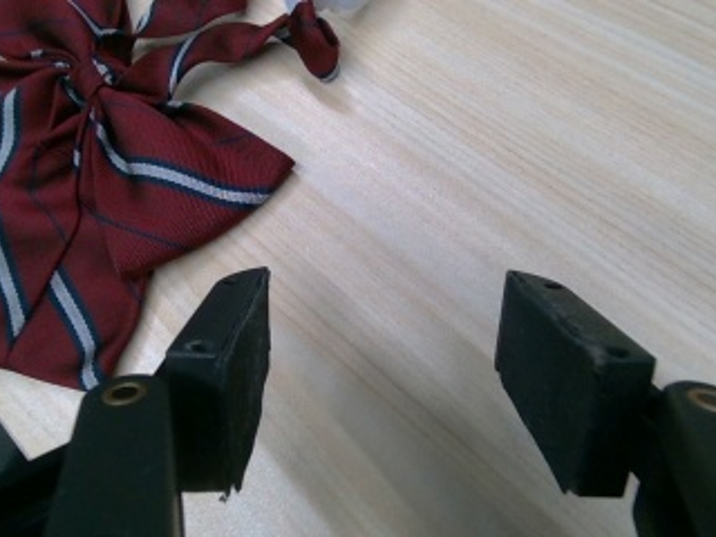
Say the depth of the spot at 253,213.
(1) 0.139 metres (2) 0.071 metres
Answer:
(1)
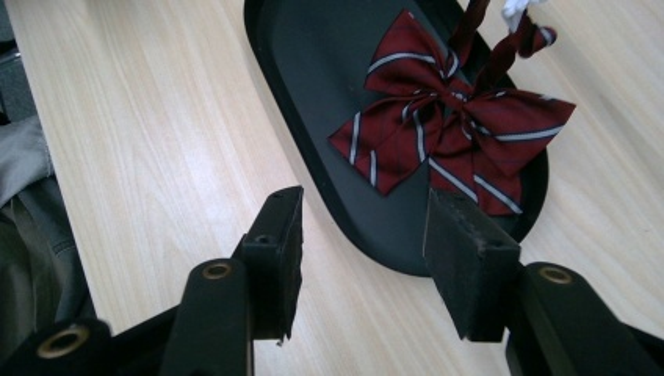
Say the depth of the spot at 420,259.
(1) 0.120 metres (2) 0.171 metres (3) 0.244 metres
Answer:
(3)
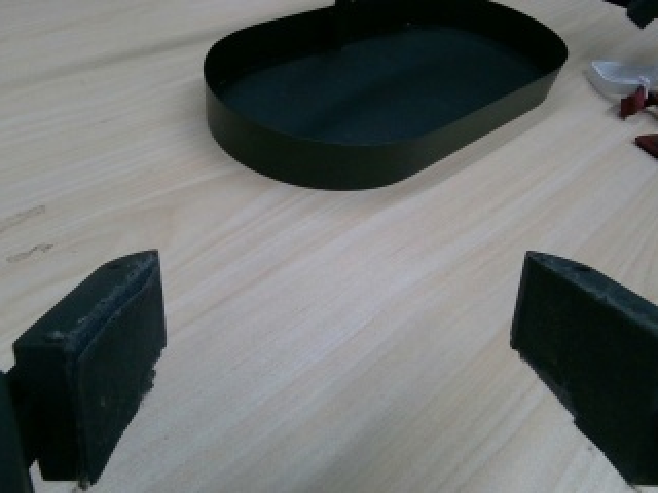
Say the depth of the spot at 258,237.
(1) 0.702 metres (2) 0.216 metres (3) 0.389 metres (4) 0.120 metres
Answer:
(2)
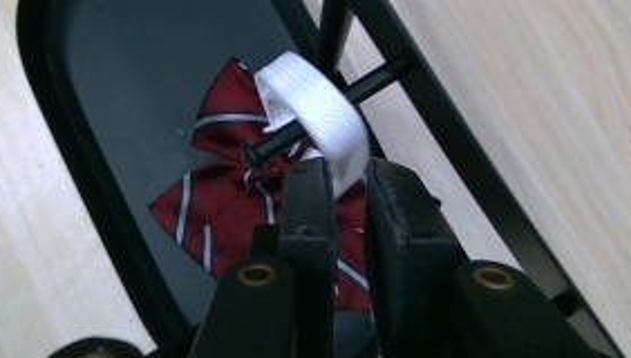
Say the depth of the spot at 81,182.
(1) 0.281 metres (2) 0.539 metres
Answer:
(1)
